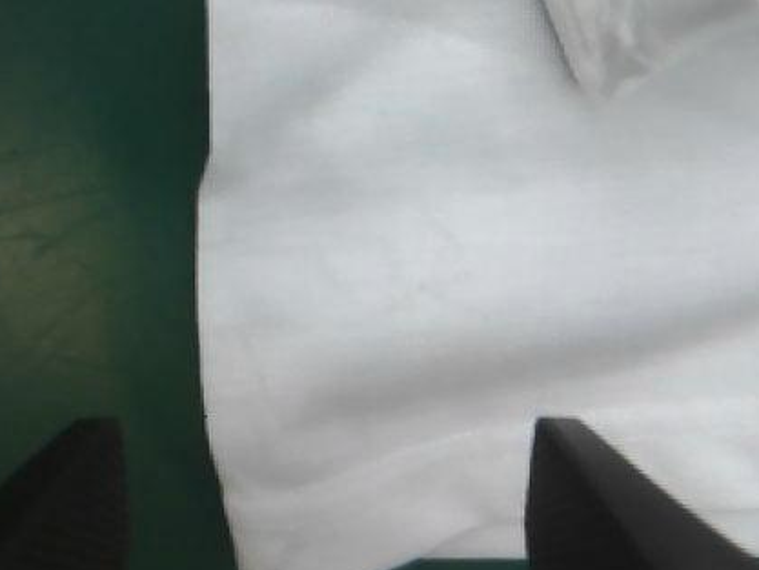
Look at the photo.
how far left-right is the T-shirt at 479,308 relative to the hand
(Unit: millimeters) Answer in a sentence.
Seen from the wrist camera, the T-shirt at 479,308 is offset from the fingertips by 26 millimeters to the right.
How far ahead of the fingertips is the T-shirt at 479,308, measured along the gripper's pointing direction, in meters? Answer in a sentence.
Counting only the direction the gripper points, the T-shirt at 479,308 is ahead of the jaw tips by 0.044 meters.
